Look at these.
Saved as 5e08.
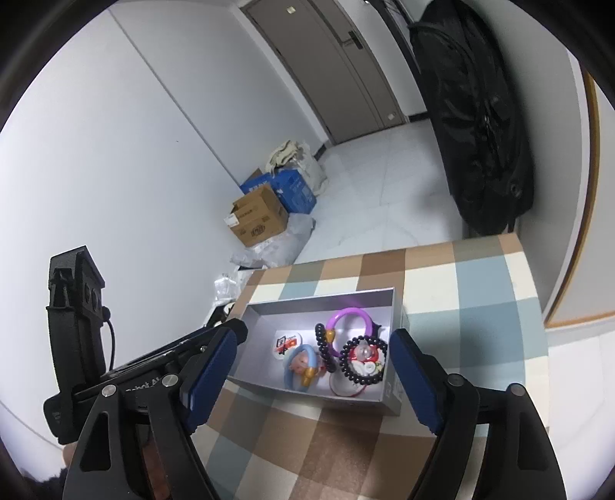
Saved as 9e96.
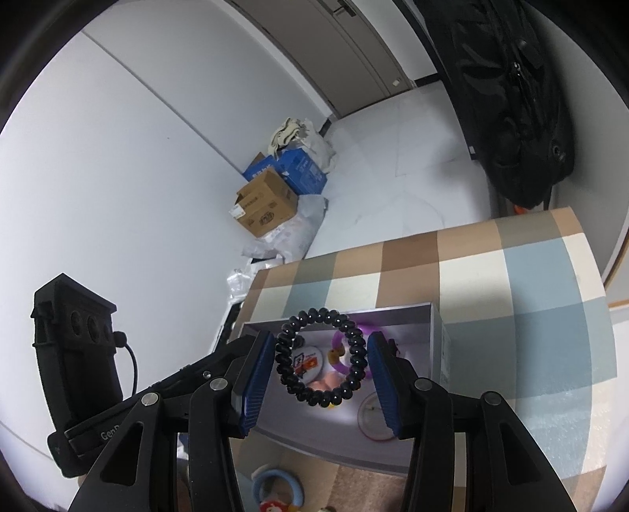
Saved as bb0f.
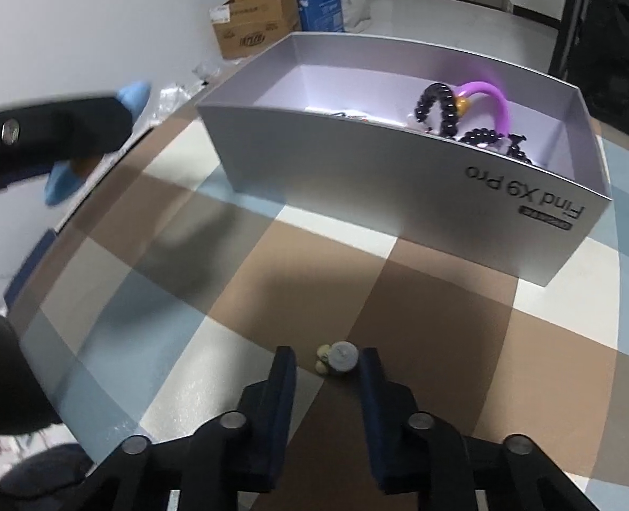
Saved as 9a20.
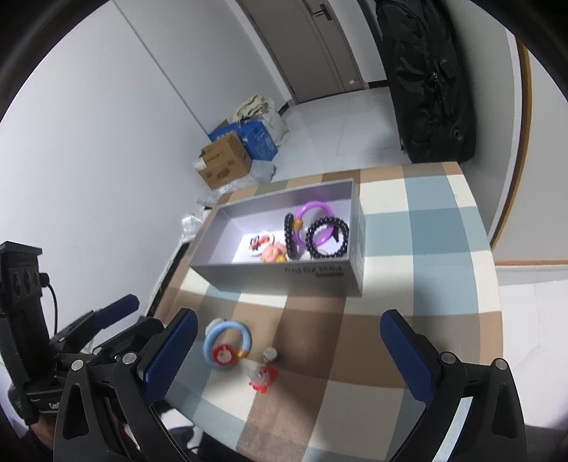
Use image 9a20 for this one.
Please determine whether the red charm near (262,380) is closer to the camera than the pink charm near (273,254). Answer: yes
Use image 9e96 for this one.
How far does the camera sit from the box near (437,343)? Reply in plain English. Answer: Roughly 11.6 centimeters.
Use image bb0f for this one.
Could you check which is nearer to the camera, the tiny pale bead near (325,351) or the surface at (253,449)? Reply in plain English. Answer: It looks like the surface at (253,449) is nearer.
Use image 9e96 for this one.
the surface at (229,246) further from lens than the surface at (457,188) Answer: yes
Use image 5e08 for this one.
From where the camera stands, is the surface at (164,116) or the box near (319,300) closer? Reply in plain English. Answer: the box near (319,300)
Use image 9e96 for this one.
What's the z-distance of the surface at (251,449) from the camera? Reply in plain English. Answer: That's 19.3 centimeters.
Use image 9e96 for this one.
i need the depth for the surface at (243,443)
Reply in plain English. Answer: I'd say 20.3 centimeters.
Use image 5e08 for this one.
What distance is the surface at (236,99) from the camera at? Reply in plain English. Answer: Looks like 133.0 centimeters.
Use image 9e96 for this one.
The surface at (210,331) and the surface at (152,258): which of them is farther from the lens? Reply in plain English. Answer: The surface at (210,331), I'd say.
